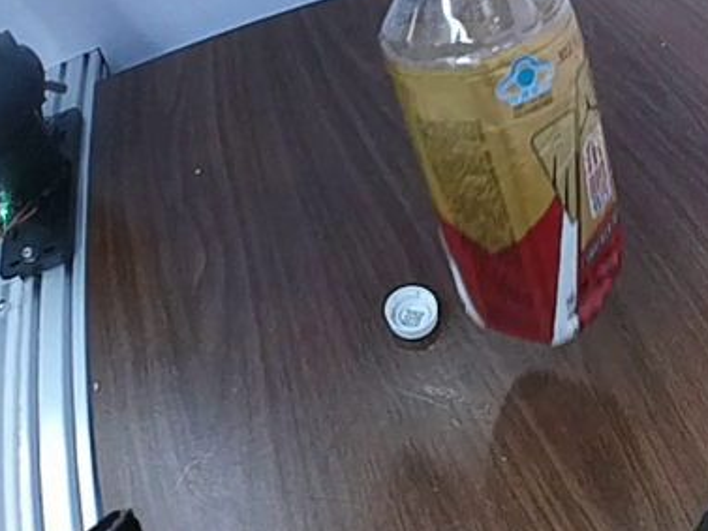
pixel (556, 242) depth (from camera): 8.8 in.
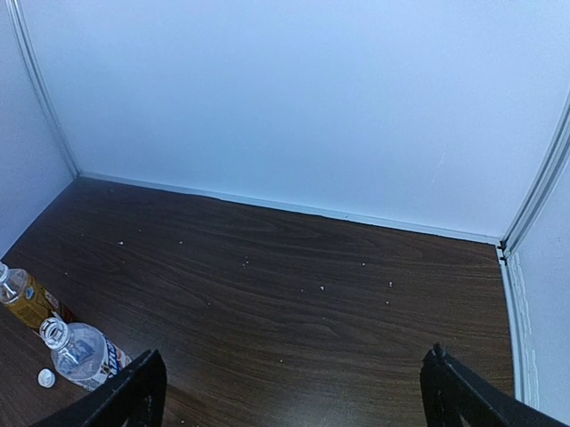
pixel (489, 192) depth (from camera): 18.7 in.
